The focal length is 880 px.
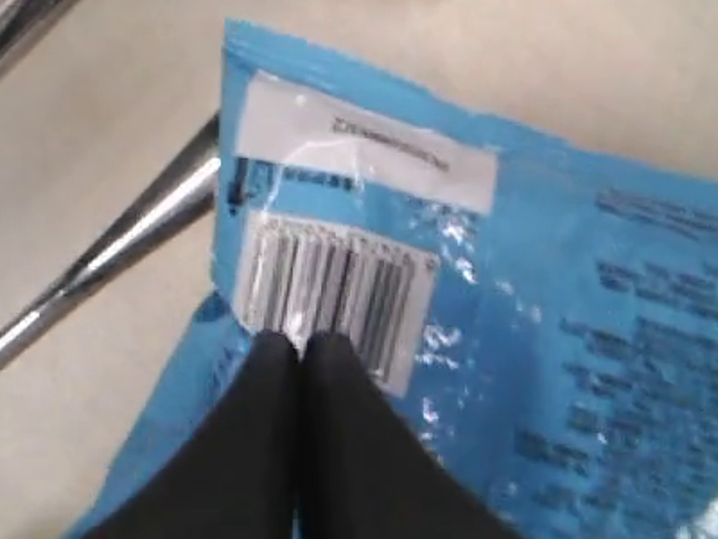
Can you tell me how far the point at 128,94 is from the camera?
7.62 inches

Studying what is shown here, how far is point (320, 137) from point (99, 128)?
63mm

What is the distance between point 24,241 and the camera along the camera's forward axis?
0.197 meters

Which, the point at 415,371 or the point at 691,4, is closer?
the point at 415,371

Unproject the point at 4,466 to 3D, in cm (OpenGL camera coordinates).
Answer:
(-8.1, -4.5, -20.3)

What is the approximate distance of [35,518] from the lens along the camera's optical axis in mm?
204

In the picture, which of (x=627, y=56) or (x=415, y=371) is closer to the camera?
(x=415, y=371)

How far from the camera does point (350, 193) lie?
16.0 cm

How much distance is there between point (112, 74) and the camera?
0.193 metres

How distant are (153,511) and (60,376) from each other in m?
0.136

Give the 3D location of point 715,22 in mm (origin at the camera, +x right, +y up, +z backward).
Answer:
(74, 52, -189)

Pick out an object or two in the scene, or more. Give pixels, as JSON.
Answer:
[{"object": "packet", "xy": [602, 300]}]

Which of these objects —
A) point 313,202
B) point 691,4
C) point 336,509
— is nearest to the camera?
point 336,509

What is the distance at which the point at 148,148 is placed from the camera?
194mm

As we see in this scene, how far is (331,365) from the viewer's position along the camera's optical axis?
0.106 m

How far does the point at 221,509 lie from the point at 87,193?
5.34 inches

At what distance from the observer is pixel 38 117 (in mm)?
194

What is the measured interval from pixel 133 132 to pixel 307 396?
0.374 ft
